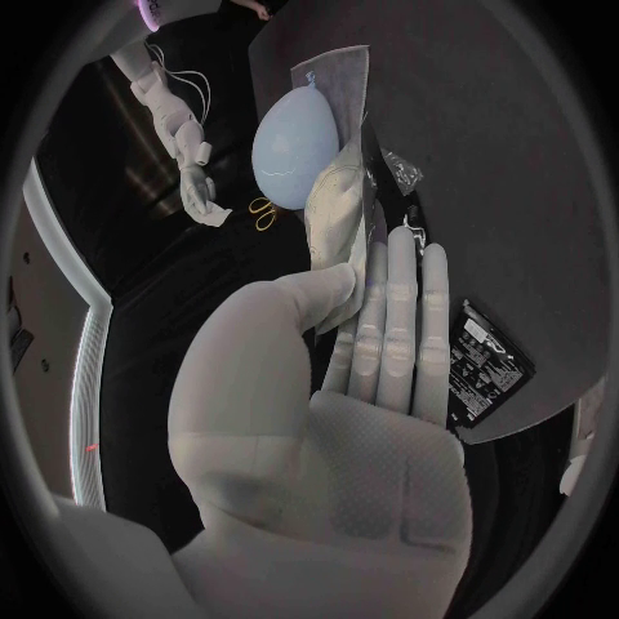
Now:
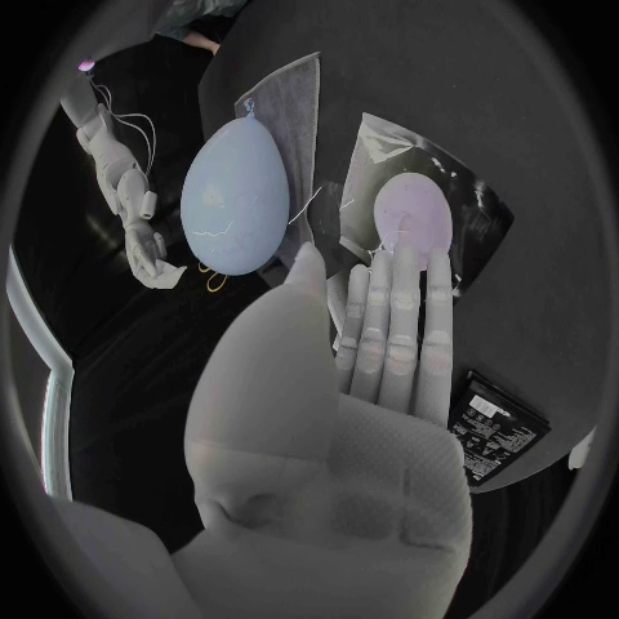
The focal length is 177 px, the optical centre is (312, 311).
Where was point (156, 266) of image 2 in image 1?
[206, 206]
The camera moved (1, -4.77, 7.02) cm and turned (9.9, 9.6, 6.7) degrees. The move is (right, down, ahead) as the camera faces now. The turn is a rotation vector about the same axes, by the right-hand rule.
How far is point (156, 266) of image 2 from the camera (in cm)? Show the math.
Match in image 1: (206, 206)
Lens distortion: too large to triangulate
Estimated depth ≈ 40.5 cm
